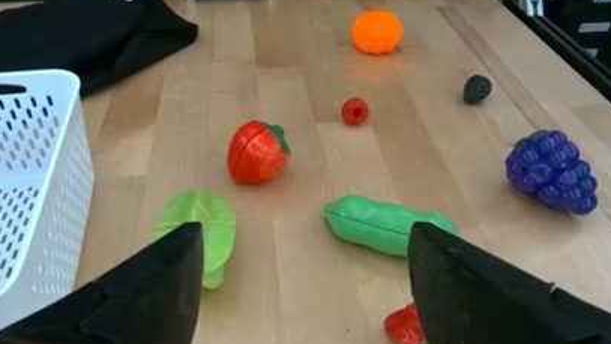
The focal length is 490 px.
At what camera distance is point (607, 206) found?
36.9 cm

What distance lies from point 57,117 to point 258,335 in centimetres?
20.9

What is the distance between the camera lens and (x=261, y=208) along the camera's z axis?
0.35 meters

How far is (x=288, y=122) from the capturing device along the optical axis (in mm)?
430

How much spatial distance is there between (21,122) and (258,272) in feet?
0.66

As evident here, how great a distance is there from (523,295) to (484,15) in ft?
2.02

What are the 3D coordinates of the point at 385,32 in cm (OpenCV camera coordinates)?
(8.2, -14.6, 51.2)

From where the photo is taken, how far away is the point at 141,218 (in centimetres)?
33.5

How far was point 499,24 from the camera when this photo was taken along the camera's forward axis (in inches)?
23.65

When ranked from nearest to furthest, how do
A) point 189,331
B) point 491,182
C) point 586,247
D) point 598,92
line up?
point 189,331
point 586,247
point 491,182
point 598,92

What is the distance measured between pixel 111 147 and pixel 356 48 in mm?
286

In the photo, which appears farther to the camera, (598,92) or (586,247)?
(598,92)

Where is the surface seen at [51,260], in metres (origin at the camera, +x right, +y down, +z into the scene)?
(-0.131, 0.046, 0.242)

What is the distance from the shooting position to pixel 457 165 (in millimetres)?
395

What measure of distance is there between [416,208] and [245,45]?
28.4cm

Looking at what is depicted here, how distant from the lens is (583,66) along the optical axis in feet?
1.72

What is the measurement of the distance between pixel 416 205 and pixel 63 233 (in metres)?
0.24

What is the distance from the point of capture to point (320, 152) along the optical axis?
1.314 feet

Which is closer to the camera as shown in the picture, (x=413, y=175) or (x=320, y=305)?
(x=320, y=305)

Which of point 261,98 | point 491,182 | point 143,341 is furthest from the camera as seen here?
point 261,98

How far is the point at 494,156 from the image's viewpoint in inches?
16.00

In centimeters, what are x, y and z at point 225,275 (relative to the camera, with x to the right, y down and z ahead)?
(-5.0, 6.5, 30.3)

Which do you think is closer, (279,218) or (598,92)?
(279,218)
